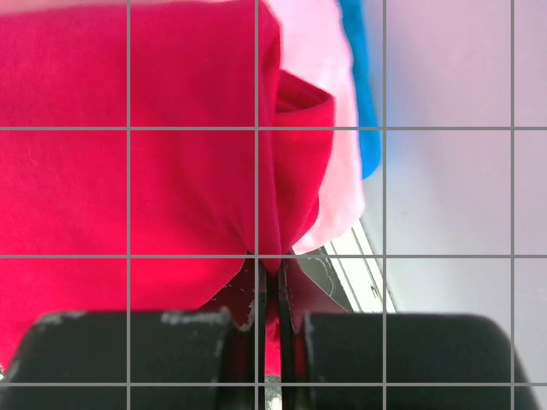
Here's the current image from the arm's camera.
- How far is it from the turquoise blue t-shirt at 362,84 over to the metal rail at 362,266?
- 0.173 m
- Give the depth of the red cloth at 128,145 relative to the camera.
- 0.140 m
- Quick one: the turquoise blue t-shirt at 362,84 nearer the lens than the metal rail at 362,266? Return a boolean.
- true
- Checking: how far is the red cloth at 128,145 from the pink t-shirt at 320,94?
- 0.085 m
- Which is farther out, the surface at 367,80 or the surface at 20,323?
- the surface at 367,80
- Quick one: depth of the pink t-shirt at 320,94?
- 0.147 m
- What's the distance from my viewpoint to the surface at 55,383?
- 0.030 m
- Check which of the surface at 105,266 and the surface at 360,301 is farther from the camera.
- the surface at 360,301
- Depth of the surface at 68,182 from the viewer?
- 0.145 m
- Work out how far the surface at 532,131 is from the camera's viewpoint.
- 0.150 m
